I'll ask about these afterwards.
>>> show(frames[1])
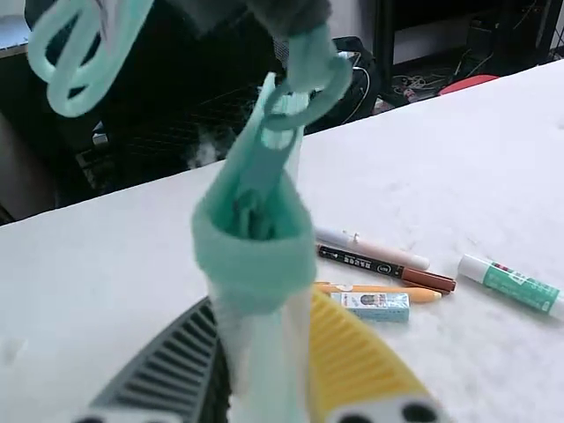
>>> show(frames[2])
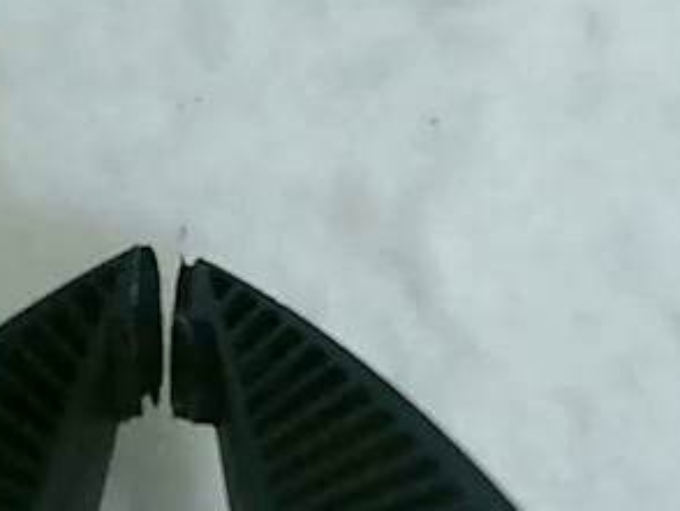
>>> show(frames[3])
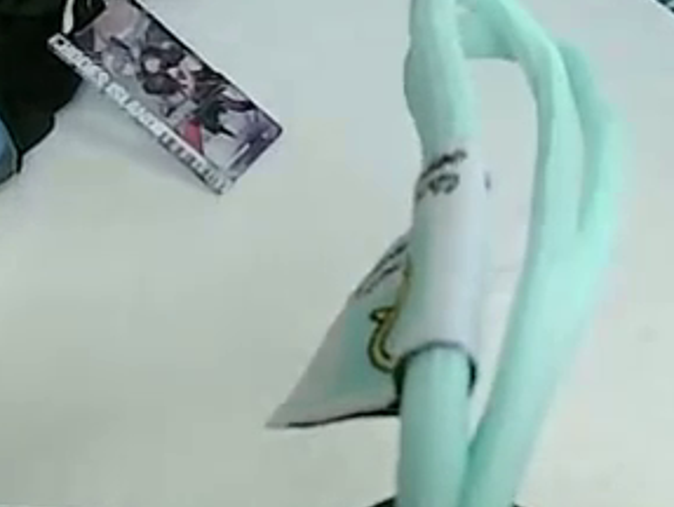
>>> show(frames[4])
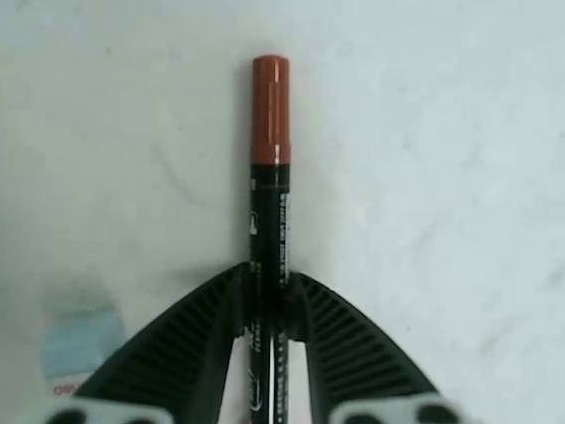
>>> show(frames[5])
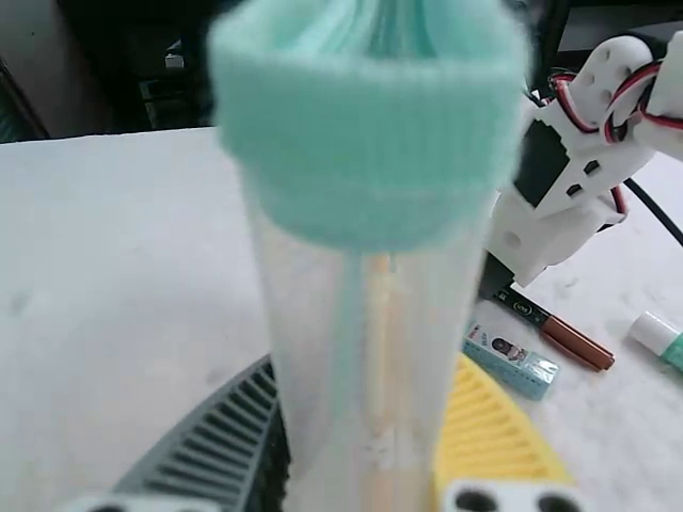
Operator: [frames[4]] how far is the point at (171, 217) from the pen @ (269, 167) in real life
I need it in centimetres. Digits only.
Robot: 3.4
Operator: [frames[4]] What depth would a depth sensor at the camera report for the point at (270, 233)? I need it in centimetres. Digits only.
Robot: 12.2
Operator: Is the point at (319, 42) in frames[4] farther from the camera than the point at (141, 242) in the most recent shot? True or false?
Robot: false
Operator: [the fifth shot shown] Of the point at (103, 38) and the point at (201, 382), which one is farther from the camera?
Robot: point at (103, 38)
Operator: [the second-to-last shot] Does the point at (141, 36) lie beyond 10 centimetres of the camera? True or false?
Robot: true
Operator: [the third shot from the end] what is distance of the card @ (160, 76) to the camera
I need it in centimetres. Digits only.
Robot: 50.3
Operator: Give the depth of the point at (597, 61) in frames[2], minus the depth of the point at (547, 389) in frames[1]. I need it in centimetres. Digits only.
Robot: -8.9
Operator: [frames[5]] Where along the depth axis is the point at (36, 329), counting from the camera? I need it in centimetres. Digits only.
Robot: 28.6
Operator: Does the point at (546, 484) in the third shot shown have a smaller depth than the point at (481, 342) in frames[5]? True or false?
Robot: false
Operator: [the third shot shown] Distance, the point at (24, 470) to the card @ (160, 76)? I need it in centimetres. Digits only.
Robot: 18.5
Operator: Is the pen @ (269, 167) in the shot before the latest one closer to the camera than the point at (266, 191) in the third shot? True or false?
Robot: true
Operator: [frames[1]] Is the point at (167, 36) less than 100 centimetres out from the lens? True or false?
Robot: true
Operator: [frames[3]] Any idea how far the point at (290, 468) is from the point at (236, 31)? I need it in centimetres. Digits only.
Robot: 24.3
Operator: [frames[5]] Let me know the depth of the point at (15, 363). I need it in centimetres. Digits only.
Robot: 26.8
